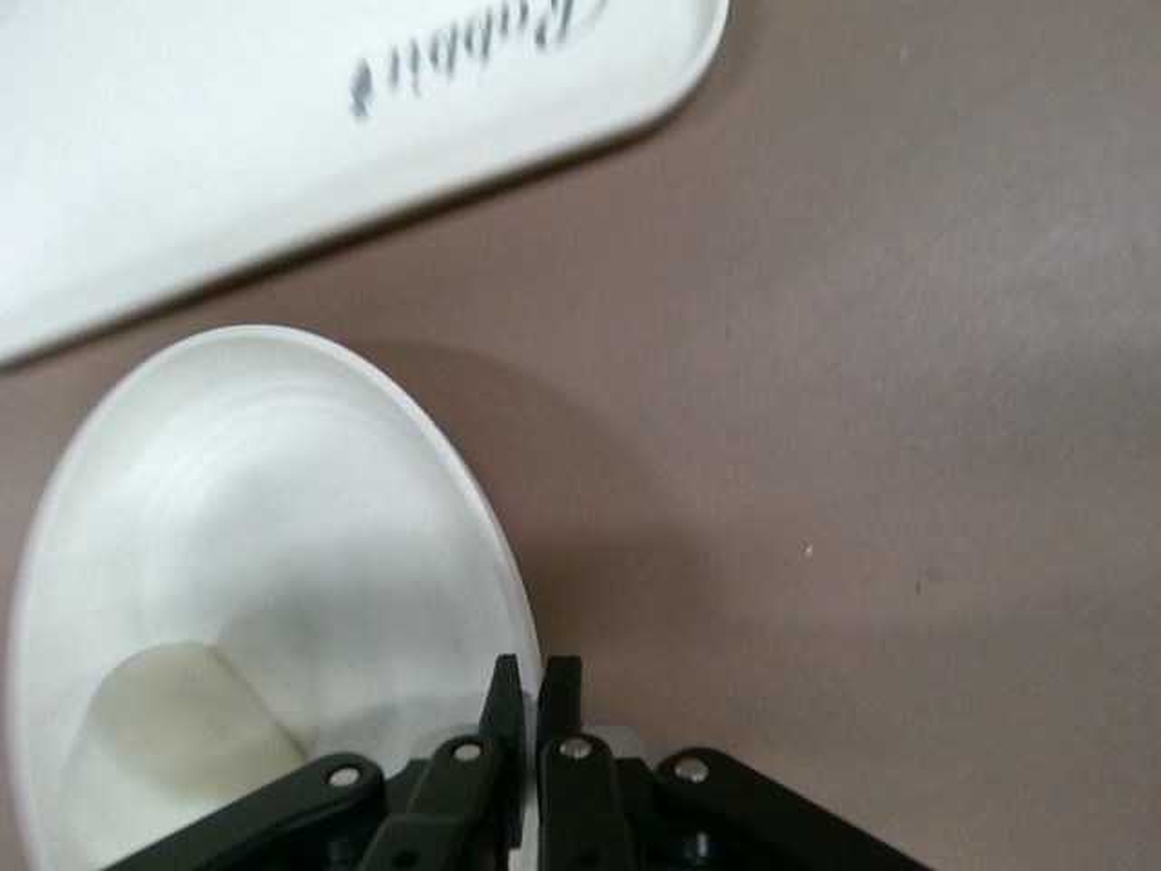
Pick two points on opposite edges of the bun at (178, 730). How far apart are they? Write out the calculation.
True span ≈ 5.3 cm
Edges: (63, 789), (254, 692)
Span in the image = √((254 - 63)² + (789 - 692)²) = 214 px
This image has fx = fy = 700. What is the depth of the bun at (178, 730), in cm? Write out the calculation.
Depth = focal length × true span / span in the image = 700 × 5.3 / 214 = 17.3 cm
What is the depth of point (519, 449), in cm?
20.6
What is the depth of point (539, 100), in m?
0.197
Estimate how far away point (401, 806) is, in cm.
11.0
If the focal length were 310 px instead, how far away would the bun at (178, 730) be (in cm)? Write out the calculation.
Depth = focal length × true span / span in the image = 310 × 5.3 / 214 = 7.7 cm
